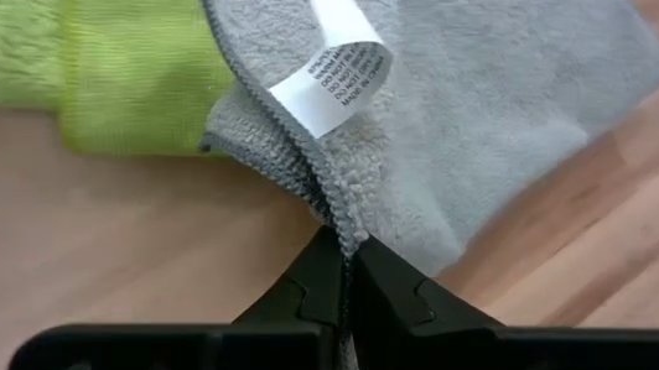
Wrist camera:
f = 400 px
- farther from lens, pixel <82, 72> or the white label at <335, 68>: pixel <82, 72>
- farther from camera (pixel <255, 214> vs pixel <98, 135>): pixel <255, 214>
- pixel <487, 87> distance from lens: 21 centimetres
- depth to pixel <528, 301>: 23 centimetres
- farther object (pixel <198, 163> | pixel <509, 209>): pixel <509, 209>
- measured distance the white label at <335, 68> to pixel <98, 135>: 10 centimetres
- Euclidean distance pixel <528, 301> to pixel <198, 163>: 19 centimetres
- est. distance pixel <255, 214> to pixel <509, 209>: 14 centimetres
